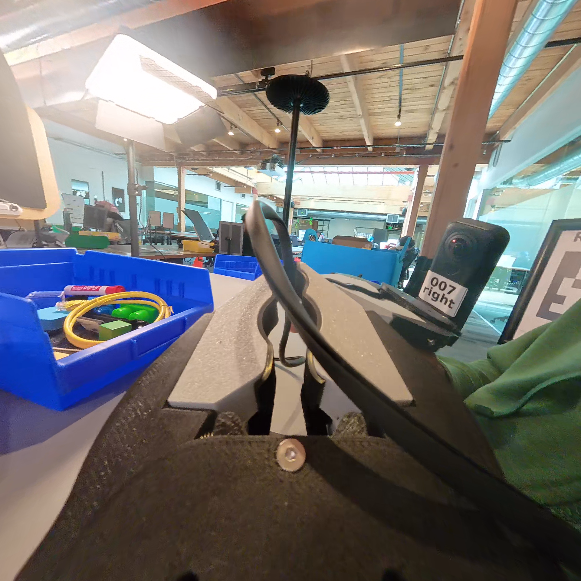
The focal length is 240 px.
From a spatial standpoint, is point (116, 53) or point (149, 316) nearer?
point (149, 316)

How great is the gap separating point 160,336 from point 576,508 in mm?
342

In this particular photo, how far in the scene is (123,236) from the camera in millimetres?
3489

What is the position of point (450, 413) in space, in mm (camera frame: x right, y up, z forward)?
(40, -31, 61)

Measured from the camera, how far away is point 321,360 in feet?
0.237

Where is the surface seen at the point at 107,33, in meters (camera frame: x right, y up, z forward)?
(-1.883, 2.639, 2.506)

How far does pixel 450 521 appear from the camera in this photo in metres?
0.042

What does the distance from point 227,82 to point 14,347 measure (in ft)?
16.445

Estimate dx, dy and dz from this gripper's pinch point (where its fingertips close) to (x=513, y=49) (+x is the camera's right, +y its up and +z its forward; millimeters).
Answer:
(1805, 1939, 1823)

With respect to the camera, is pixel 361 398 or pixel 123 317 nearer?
pixel 361 398

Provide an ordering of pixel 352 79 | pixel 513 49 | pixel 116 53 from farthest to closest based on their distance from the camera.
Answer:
pixel 352 79 → pixel 513 49 → pixel 116 53

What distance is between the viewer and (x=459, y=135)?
143.4cm

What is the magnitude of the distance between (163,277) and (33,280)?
203mm

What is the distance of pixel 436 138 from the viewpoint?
489.3 cm

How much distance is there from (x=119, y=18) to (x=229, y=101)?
2.479 meters

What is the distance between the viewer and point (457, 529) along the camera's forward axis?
0.135 ft

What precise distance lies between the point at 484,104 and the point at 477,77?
150mm

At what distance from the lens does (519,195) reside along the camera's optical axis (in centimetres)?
393.2

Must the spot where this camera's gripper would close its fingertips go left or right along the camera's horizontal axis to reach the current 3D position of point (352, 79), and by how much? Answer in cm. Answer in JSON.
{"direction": "right", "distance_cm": 84.7}

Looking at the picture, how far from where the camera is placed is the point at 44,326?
318 millimetres

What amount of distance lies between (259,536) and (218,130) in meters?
0.809

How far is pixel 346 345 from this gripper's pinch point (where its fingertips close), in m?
0.082

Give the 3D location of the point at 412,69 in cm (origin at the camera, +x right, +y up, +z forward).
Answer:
(167.0, 301.9, 333.4)

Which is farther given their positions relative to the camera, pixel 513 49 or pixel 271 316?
pixel 513 49

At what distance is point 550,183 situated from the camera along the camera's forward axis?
3664 mm

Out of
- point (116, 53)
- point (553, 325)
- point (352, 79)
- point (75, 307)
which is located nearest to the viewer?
point (553, 325)

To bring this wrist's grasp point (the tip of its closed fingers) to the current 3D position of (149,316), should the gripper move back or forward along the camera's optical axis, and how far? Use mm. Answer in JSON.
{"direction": "forward", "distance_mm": 216}
